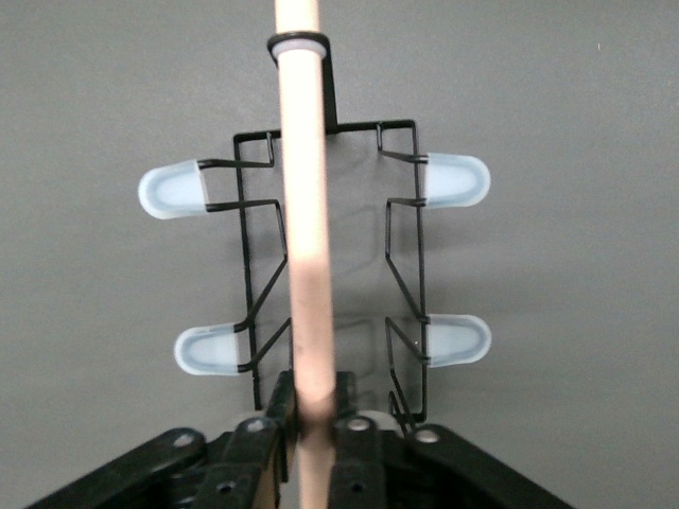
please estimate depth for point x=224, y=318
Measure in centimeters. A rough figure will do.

31 cm

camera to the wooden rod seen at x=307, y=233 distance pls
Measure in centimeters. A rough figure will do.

13 cm

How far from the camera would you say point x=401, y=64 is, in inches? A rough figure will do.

12 in

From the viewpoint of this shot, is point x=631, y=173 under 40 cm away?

yes

